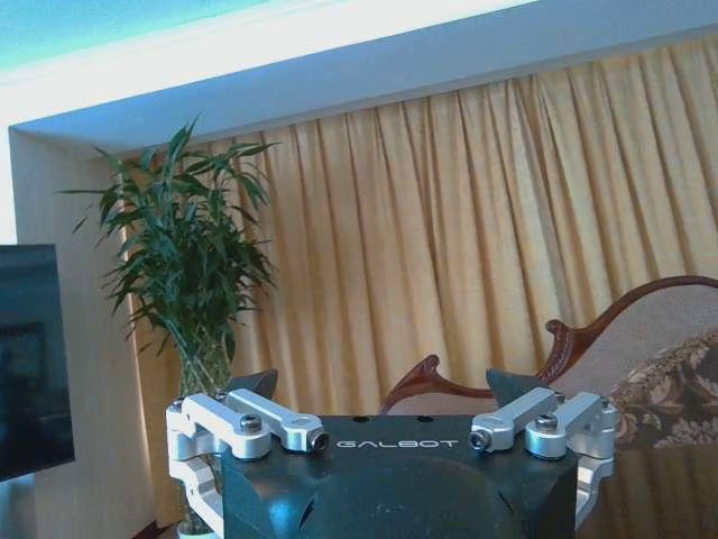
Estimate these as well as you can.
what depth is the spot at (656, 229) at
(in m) Somewhere near 2.43 metres.
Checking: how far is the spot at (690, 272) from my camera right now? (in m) The spot at (690, 272) sits about 2.35 metres away.
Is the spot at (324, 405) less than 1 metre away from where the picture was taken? No
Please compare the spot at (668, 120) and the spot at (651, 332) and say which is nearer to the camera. Going with the spot at (651, 332).
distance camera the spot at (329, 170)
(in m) Close to 2.70 metres.
